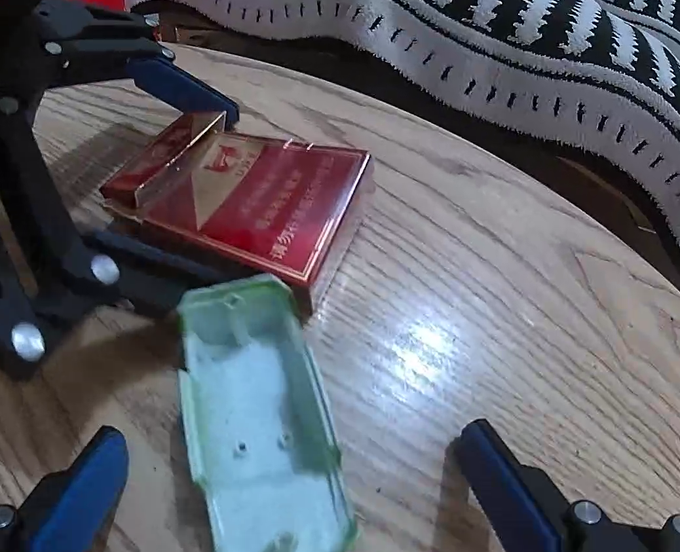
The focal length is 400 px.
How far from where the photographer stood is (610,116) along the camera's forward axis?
399 mm

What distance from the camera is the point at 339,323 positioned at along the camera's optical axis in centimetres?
13.0

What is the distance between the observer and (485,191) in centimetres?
17.5

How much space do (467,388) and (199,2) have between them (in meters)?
0.801

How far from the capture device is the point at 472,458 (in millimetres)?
98

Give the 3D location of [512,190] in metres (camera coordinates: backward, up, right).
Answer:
(-0.179, 0.043, 0.084)

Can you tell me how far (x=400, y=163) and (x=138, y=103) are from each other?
15.5cm

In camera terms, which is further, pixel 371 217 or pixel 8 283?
pixel 371 217

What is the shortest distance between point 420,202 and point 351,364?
79 millimetres

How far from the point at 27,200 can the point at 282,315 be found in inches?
2.95

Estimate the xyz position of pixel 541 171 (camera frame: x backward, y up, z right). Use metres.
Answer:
(-0.508, 0.152, 0.287)

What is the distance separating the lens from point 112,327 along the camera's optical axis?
4.78 inches

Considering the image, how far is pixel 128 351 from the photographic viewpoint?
117 millimetres

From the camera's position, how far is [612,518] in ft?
0.319

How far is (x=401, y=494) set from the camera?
10.1cm

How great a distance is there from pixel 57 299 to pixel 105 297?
0.044ft

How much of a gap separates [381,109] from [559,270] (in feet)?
0.402

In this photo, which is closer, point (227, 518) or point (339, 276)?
point (227, 518)

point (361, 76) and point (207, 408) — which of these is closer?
point (207, 408)

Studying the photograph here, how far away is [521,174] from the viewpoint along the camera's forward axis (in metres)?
0.187

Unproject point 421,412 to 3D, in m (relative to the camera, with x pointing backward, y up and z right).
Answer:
(-0.116, -0.041, 0.026)

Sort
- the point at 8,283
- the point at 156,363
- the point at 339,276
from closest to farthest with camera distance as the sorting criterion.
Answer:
the point at 8,283
the point at 156,363
the point at 339,276

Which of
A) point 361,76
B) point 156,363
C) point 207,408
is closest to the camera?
point 207,408
